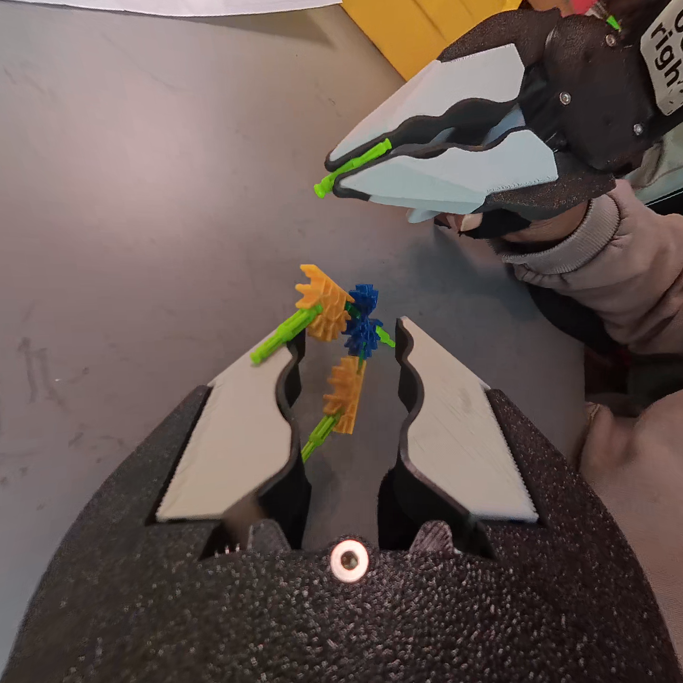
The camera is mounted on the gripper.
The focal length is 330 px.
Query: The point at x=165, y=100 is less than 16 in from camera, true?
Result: Yes.
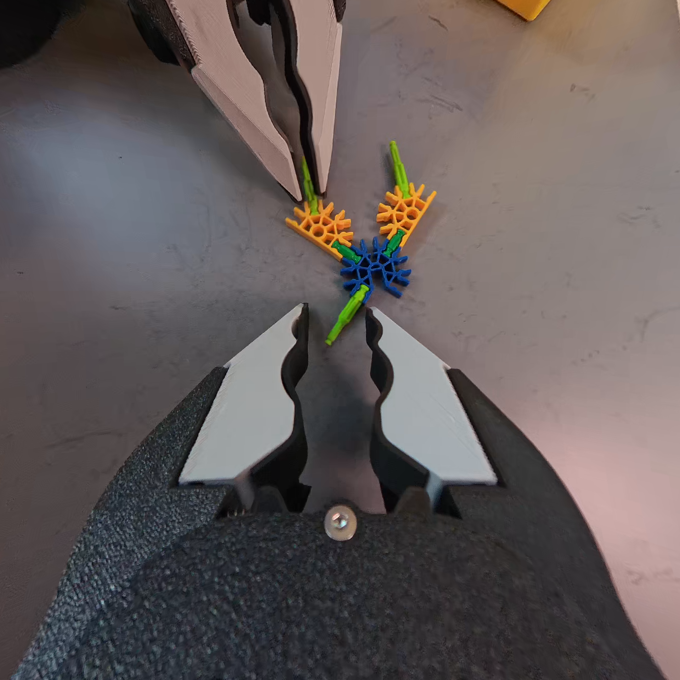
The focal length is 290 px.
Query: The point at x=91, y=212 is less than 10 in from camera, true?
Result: Yes.
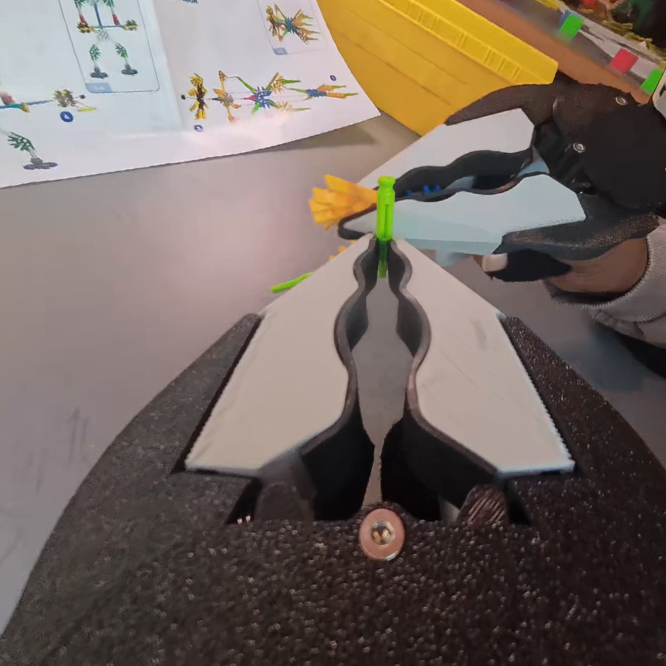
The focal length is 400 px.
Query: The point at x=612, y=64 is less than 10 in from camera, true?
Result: No.
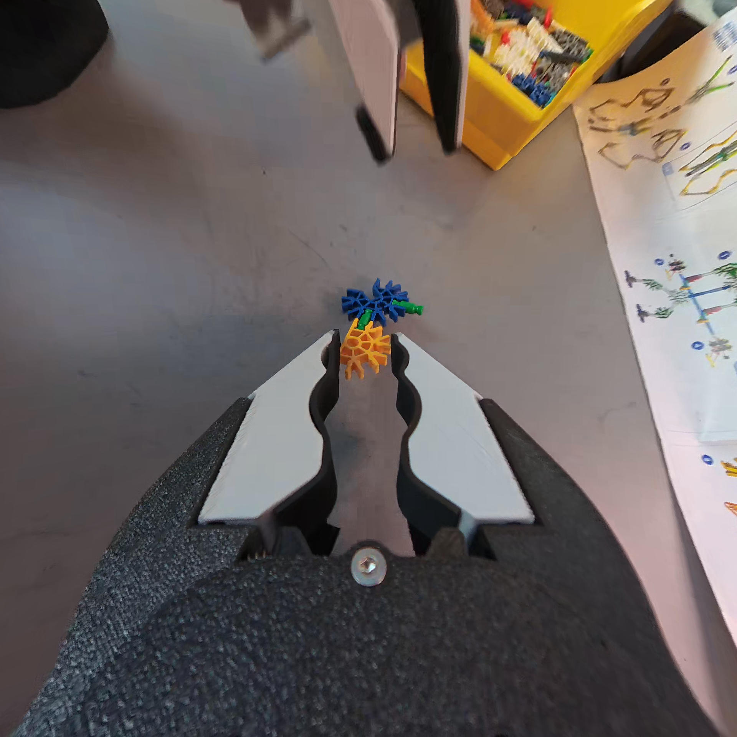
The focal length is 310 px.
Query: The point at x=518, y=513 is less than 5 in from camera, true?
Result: Yes.
